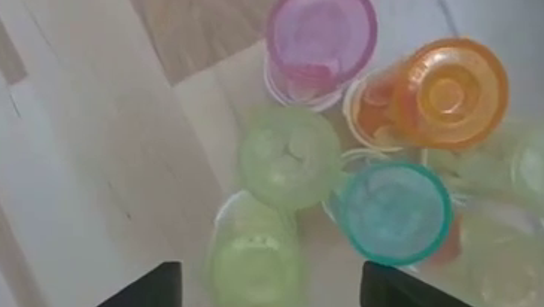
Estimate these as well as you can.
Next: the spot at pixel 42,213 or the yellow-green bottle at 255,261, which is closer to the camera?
the yellow-green bottle at 255,261
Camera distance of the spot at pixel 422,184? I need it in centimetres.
roughly 10.1 cm
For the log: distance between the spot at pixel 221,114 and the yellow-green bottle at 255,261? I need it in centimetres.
roughly 6.8 cm
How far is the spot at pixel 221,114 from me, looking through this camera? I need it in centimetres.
roughly 16.2 cm
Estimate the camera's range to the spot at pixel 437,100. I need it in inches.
roughly 3.9 in
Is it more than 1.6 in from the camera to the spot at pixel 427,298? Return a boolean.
true
